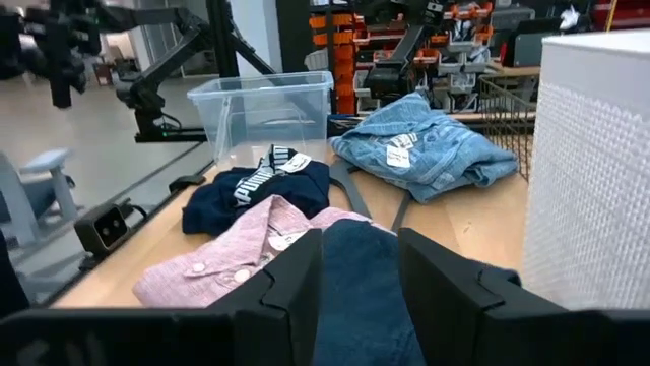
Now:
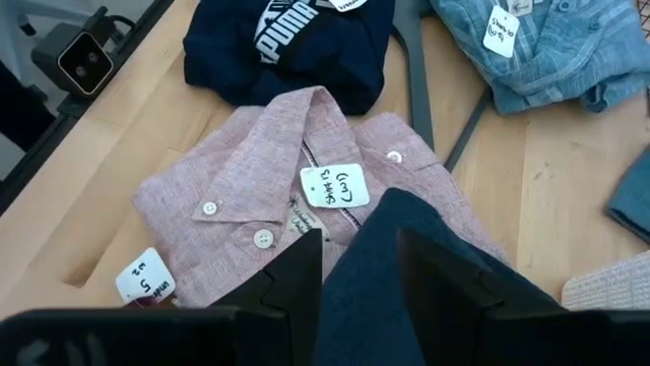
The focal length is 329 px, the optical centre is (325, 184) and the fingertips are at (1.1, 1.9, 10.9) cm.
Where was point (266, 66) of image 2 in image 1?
[242, 207]
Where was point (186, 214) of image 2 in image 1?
[180, 276]
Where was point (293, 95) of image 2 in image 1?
[258, 204]
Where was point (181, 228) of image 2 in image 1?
[174, 288]
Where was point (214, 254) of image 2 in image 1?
[201, 295]
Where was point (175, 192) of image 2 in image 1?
[171, 268]
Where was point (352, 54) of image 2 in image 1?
[303, 189]
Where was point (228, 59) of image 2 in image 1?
[214, 208]
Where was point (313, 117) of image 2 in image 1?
[275, 212]
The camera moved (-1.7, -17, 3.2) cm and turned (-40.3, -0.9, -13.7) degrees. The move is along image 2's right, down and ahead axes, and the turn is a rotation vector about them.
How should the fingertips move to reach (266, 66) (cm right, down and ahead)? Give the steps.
Same point in image 1: (242, 207)
Lens distortion: small
Corrected for the turn = (242, 207) rotated by (40.3, 0.9, 13.7) degrees = (256, -83)
Parallax in y = -83 - 66 = -149 px
Pixels from centre = -83 - 184 = -267 px
Depth = (focal length * move down - pixels from centre * move ahead) / parallax = (329 * (-17) - (-267) * 3.2) / (-149) = (-5593 - (-854.4)) / (-149) = -4738.6 / (-149) = 31.8 cm
Right of the camera = (x - centre x) * depth / focal length = (266 - 325) * 31.8 / 329 = -5.7 cm
Down from the camera = (y - centre y) * depth / focal length = (66 - 184) * 31.8 / 329 = -11.4 cm
Offset = (right, down, depth) - fingertips = (-5.7, -11.4, 31.8) - (1.1, 1.9, 10.9) = (-6.8, -13.3, 20.9) cm
If I closed now, would that point be between the fingertips? no
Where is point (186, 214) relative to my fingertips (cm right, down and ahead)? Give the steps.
Same point in image 1: (180, 276)
Lens distortion: small
Corrected for the turn = (180, 276) rotated by (40.3, 0.9, 13.7) degrees = (183, -7)
Parallax in y = -7 - 214 = -221 px
Pixels from centre = -7 - 184 = -191 px
Depth = (focal length * move down - pixels from centre * move ahead) / parallax = (329 * (-17) - (-191) * 3.2) / (-221) = (-5593 - (-611.2)) / (-221) = -4981.8 / (-221) = 22.5 cm
Right of the camera = (x - centre x) * depth / focal length = (186 - 325) * 22.5 / 329 = -9.5 cm
Down from the camera = (y - centre y) * depth / focal length = (214 - 184) * 22.5 / 329 = 2.1 cm
Offset = (right, down, depth) - fingertips = (-9.5, 2.1, 22.5) - (1.1, 1.9, 10.9) = (-10.6, 0.2, 11.6) cm
If I closed now, would that point be between the fingertips? no
